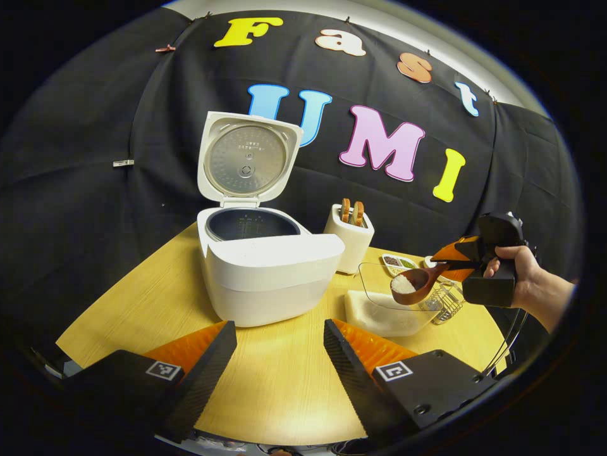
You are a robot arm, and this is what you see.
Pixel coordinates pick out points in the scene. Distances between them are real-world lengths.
Q1. how far apart pixel (236, 223) and pixel (361, 119)
A1. 65 cm.

Q2. distance from pixel (255, 137) to pixel (254, 208)?
A2. 21 cm.

Q3. Where in the image can you see the open rice cooker?
A3. (263, 266)

